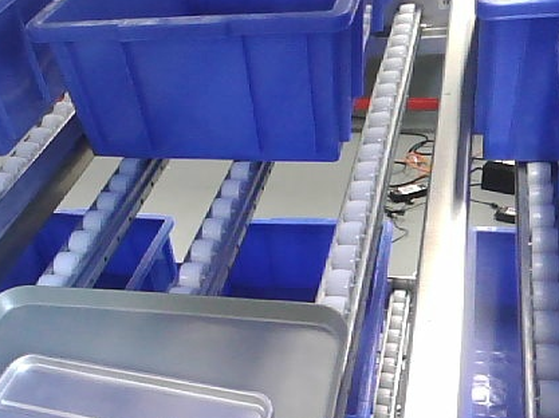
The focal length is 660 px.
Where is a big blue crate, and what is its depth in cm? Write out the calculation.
Pixel: (237, 74)
Endpoints: (63, 74), (361, 74)
Apparent size = 361 - 63 = 298 px
Actual size: about 33.8 cm
Depth = focal length * actual size / apparent size = 660 * 33.8 / 298 = 74.9 cm
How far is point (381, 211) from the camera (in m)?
0.704
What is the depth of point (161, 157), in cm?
80.7
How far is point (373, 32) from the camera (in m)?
1.003
